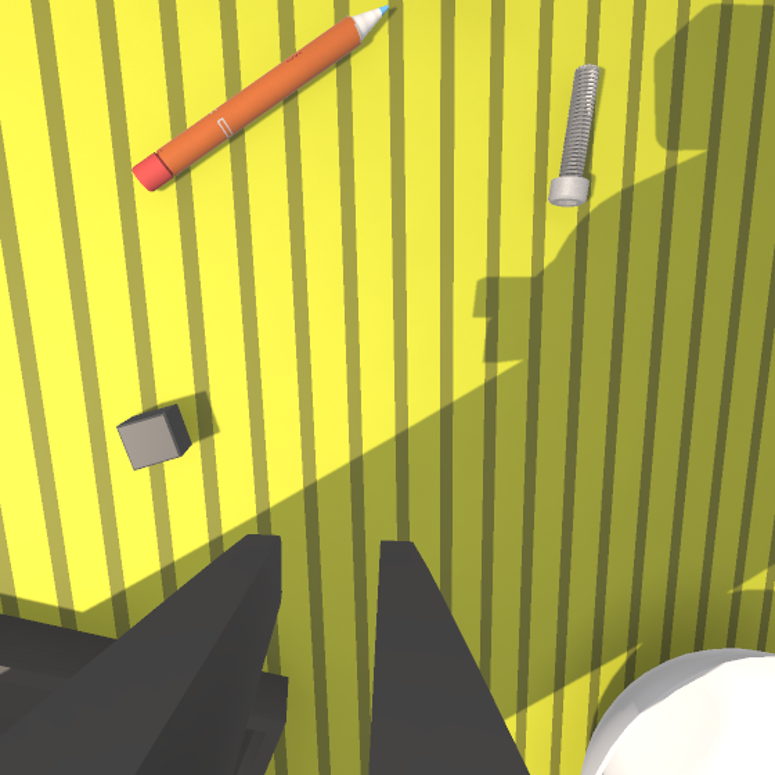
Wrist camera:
Q1. Gripper-to-bowl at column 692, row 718 alignment offset, please. (Unit: inches) No need to be exact.
A1. 7 inches to the right and 8 inches down in the tool frame.

Q2. Before grasping the cube, does the gripper need to go left?
A2. Yep.

Q3. to point at the bolt how must the gripper move in left right and up down
(Unit: inches) No need to be exact.
A3. Move the gripper 3 inches to the right and 4 inches up.

Q4. Operator question: is the pen to the gripper's left in this view?
A4. Yep.

Q5. Operator question: is point column 489, row 436 to the gripper's left in this view?
A5. Nope.

